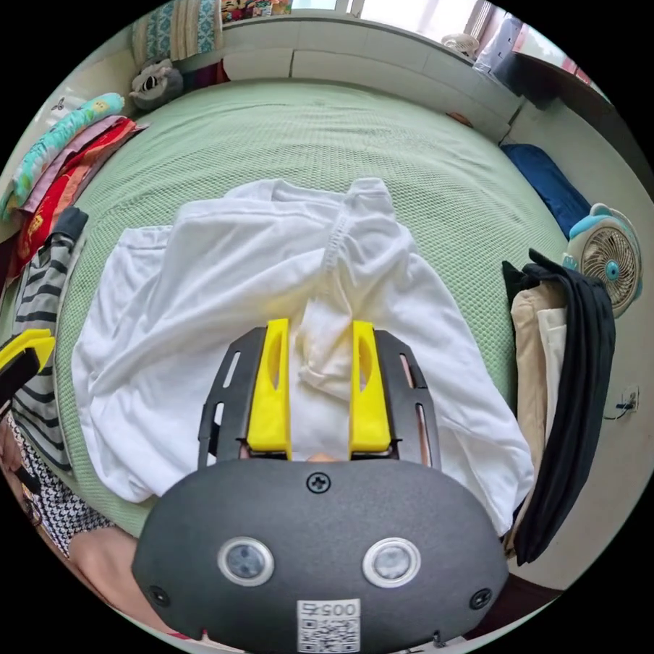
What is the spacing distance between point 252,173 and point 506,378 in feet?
1.49

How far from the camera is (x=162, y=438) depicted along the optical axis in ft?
0.46

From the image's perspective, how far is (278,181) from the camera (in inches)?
9.10

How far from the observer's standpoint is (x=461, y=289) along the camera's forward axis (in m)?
0.22

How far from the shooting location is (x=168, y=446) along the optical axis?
14.0 cm

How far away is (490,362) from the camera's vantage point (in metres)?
0.20

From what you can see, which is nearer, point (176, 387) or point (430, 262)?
point (176, 387)

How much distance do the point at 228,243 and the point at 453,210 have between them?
1.131ft

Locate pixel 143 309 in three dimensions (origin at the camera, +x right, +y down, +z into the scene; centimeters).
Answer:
(-19.5, -1.9, 16.3)

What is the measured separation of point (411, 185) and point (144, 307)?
412mm

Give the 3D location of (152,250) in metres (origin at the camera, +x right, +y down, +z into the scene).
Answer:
(-0.219, -0.097, 0.188)

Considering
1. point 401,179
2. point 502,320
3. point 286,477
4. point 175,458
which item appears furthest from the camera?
point 401,179

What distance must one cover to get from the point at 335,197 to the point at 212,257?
0.558 ft

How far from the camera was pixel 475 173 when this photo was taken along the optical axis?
36.8cm

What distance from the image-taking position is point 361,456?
6.0 centimetres

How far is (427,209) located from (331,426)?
0.32m

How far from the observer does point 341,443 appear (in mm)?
155

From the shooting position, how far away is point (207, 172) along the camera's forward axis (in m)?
0.23

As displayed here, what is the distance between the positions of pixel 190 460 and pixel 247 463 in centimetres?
16.6

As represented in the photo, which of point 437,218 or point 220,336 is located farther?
point 437,218

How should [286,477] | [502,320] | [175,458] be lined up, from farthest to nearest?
[502,320], [175,458], [286,477]

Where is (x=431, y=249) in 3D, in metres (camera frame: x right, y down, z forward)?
(0.137, -0.101, 0.235)

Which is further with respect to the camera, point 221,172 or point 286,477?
point 221,172
